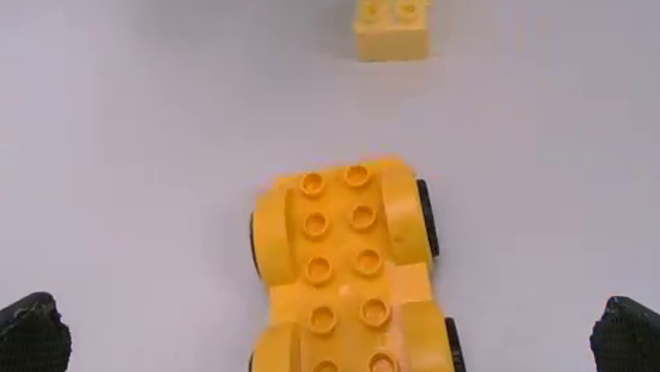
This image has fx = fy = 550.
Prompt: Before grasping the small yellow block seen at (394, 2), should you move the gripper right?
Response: yes

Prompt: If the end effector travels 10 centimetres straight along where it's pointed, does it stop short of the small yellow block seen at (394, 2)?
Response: yes

